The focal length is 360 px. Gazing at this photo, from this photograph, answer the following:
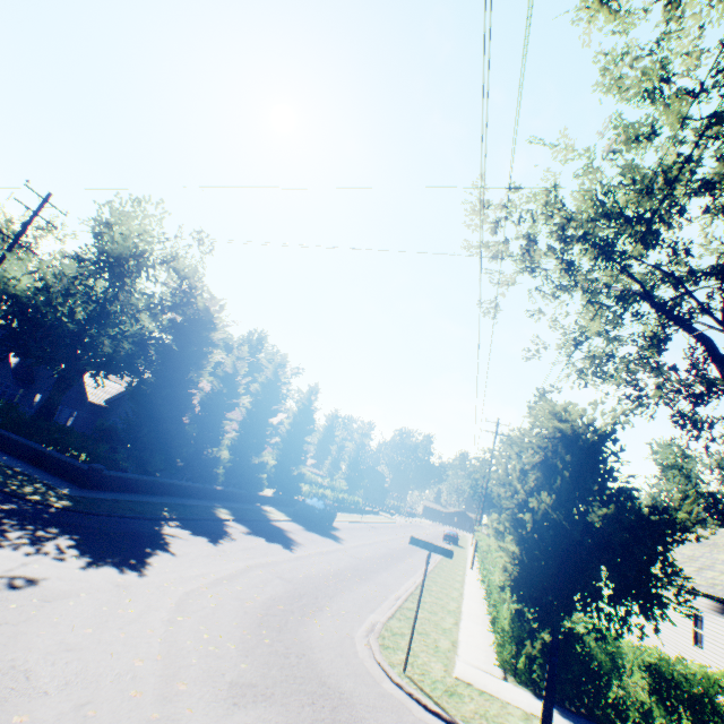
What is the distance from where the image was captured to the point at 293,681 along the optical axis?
19.6 ft

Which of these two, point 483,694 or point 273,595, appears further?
point 273,595

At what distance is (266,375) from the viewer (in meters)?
27.7

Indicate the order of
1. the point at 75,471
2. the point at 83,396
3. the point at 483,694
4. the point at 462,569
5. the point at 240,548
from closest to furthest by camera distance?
the point at 483,694 < the point at 240,548 < the point at 75,471 < the point at 462,569 < the point at 83,396

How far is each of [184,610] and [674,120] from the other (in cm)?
1675

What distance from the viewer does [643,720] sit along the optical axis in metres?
7.67

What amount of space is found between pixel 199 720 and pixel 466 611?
488 inches

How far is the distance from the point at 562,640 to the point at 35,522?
1336 centimetres

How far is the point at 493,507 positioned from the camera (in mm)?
74938

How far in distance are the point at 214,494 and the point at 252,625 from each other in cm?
1527

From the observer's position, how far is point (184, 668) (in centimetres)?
545

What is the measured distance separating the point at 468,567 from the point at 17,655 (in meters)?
29.2

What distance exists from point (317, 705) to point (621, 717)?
7.10m

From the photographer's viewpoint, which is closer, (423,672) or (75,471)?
(423,672)

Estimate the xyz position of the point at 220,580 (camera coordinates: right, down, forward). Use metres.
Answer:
(-3.65, 5.63, 9.31)

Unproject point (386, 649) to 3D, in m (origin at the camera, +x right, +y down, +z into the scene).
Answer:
(0.55, 6.49, 8.16)

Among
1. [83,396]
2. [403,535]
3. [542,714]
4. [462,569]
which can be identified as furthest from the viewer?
[403,535]

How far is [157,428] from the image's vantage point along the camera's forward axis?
60.0 ft

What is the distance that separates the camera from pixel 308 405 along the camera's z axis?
3241 cm

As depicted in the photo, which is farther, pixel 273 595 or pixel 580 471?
pixel 273 595

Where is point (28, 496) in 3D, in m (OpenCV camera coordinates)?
(-10.00, 4.02, 10.87)

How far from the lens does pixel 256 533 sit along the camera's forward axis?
16391 mm

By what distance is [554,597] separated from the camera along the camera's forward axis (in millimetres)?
6703
